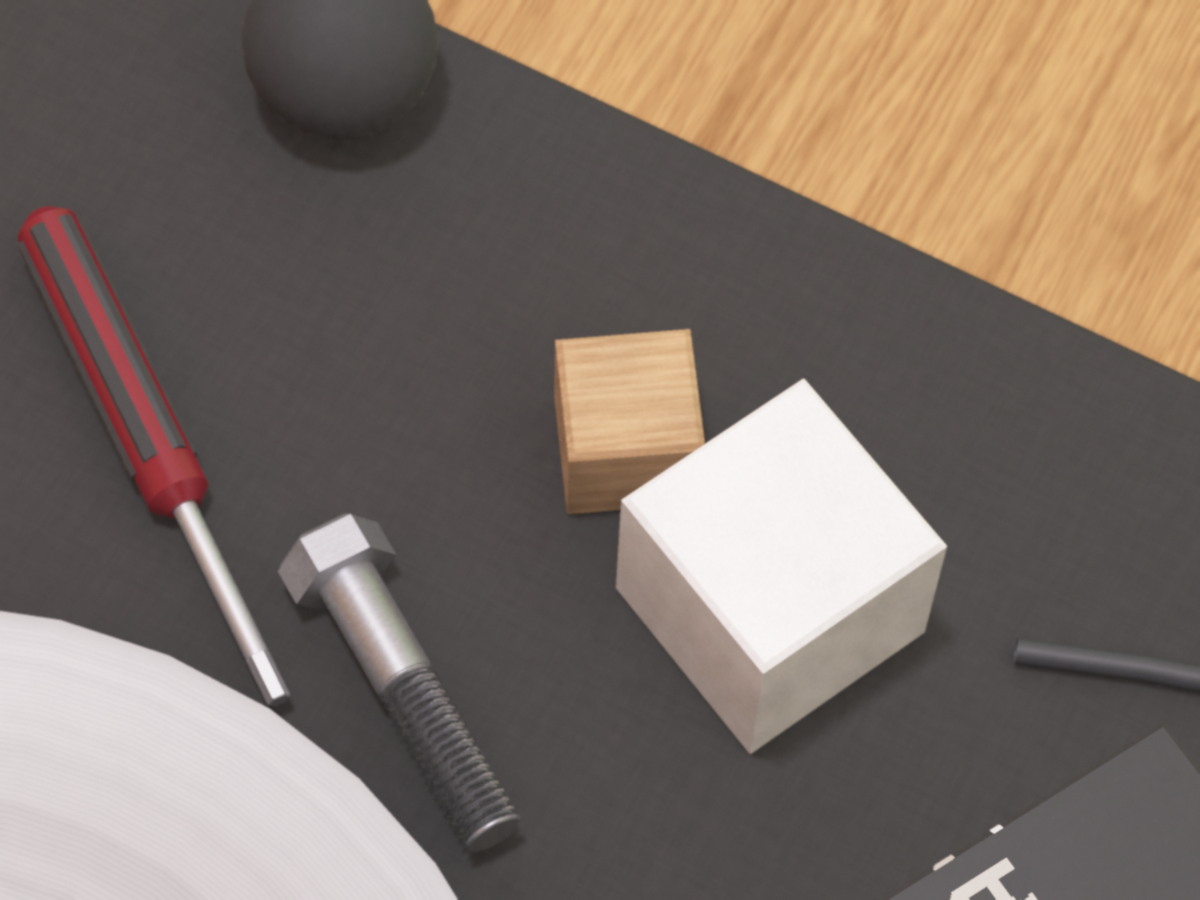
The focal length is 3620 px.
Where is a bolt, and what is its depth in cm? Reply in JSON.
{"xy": [399, 670], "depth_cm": 68.2}
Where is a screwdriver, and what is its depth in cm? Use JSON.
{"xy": [134, 406], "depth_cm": 70.7}
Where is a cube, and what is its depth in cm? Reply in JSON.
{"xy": [623, 413], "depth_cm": 69.4}
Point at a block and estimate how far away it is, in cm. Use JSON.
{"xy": [777, 564], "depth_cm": 66.3}
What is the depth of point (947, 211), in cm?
161.2
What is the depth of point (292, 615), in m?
0.703
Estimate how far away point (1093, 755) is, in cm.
69.4
